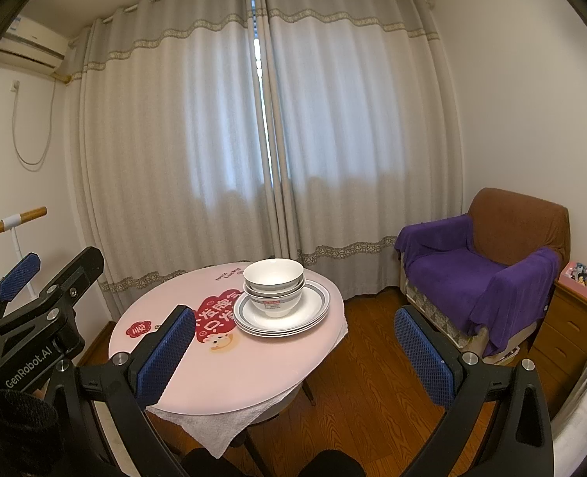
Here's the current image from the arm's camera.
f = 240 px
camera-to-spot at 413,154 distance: 135 centimetres.
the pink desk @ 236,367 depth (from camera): 36 centimetres.
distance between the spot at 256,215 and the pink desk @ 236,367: 102 centimetres.
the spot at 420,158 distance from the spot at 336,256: 85 centimetres.
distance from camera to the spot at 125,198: 116 centimetres.
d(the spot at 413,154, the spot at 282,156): 84 centimetres.
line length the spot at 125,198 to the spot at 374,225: 152 centimetres.
